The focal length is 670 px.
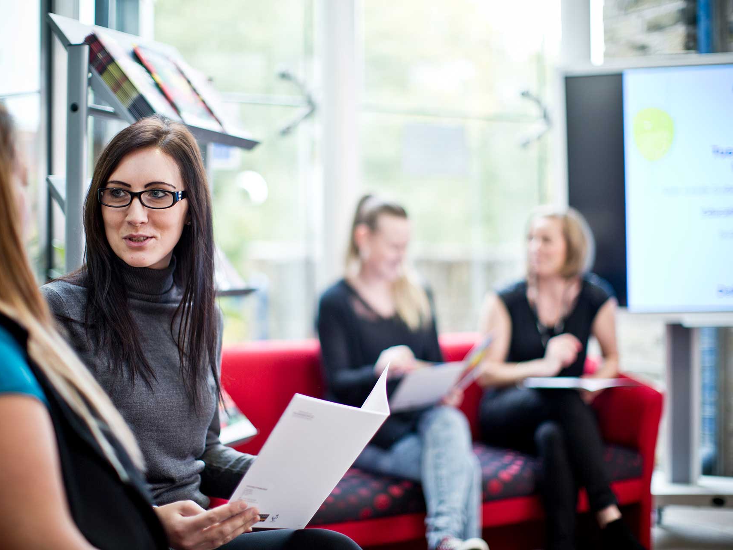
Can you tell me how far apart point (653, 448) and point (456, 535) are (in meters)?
0.94

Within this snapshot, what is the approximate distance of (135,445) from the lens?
2.98 ft

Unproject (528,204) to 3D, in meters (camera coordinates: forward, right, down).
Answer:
(3.66, 0.89, -0.39)

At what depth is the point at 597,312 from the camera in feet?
8.59

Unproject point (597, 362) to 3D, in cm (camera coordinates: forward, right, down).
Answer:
(273, 94, 35)

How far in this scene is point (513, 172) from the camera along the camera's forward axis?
3.58 meters

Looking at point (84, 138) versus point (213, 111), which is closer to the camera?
point (84, 138)

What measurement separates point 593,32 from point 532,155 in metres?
0.68

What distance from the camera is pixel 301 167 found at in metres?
3.20

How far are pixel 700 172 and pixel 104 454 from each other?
2467 millimetres

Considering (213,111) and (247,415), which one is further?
(247,415)

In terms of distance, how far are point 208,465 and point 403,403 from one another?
35.3 inches

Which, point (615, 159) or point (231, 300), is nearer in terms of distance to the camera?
point (615, 159)

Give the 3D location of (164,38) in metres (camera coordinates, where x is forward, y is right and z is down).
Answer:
(2.91, -0.89, -1.04)

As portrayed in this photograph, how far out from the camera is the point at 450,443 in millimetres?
2089

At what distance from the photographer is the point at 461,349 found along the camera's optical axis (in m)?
2.75

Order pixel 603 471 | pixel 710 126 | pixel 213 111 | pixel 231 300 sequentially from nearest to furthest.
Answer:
1. pixel 213 111
2. pixel 603 471
3. pixel 710 126
4. pixel 231 300

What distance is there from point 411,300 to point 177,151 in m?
1.35

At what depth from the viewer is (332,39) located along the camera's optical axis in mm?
3084

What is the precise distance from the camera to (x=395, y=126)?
3292 millimetres

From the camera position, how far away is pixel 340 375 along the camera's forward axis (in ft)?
7.35

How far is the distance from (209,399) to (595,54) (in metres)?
2.69

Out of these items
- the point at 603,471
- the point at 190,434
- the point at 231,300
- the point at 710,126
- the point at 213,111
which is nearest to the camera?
the point at 190,434
